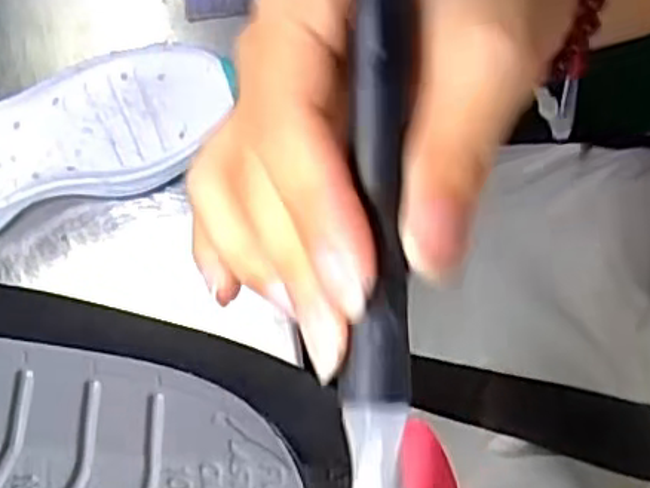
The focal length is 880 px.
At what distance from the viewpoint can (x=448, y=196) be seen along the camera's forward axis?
179 mm

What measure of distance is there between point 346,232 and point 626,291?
275mm

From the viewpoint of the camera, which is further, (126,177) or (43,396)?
(126,177)

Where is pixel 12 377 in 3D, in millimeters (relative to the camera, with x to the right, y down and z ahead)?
(-72, 31, 201)

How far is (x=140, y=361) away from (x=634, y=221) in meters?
0.284

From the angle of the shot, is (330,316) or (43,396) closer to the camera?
(330,316)

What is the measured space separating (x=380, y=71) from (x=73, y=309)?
0.095m

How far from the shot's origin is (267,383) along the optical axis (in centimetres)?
22.8

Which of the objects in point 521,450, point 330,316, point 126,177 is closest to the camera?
point 330,316

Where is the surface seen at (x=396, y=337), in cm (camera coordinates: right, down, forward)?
(1.4, 1.9, 17.5)

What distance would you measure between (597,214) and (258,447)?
0.893 feet

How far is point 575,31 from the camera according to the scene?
282mm

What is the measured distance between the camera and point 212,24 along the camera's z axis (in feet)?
1.919

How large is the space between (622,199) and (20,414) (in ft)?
1.065

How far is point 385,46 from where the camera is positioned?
0.186 m

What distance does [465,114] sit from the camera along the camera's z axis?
0.605ft

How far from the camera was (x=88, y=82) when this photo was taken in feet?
1.825

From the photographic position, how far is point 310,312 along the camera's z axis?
178 mm

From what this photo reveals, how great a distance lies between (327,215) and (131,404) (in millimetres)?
76

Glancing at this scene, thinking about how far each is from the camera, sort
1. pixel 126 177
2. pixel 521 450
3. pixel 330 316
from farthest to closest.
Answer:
pixel 126 177
pixel 521 450
pixel 330 316

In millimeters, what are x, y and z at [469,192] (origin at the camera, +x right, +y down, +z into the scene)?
(30, -11, 181)

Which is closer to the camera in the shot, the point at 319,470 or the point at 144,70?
the point at 319,470

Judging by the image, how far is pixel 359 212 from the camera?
17.2cm
